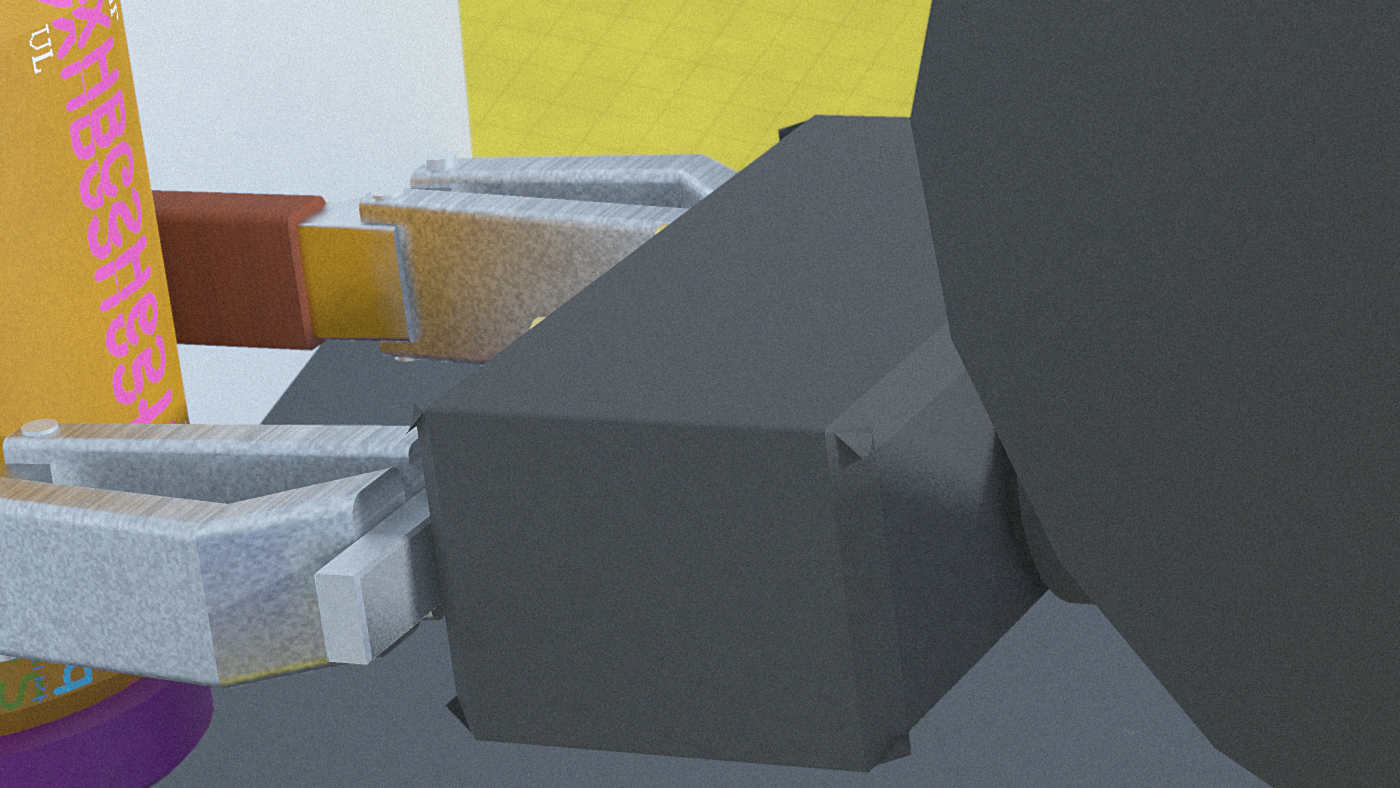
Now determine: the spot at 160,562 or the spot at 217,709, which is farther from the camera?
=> spot at 217,709
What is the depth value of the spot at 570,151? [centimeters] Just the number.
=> 266.1
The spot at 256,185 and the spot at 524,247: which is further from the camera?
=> spot at 256,185
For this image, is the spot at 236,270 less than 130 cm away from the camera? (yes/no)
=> yes
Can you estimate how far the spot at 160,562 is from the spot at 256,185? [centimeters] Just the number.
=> 40.1
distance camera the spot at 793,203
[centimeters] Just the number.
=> 67.4
